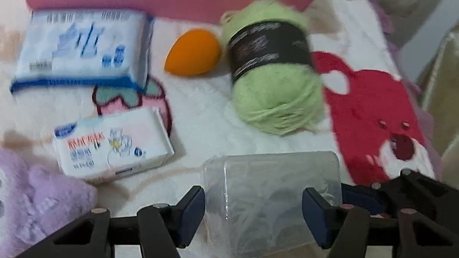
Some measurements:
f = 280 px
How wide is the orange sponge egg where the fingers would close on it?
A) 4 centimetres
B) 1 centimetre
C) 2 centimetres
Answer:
A
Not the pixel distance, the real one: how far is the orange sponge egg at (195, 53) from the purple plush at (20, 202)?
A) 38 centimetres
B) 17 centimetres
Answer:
B
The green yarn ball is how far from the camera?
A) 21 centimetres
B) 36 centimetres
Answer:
A
